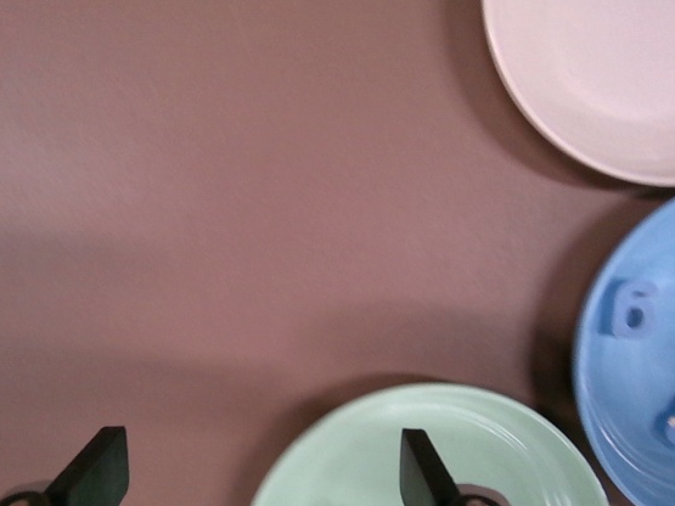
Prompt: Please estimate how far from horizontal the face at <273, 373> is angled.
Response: ~0 deg

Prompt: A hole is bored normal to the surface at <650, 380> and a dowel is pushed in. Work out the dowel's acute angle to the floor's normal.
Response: ~3 deg

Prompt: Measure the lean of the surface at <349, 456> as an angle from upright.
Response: ~81 deg

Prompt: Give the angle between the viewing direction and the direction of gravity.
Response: ~7 deg

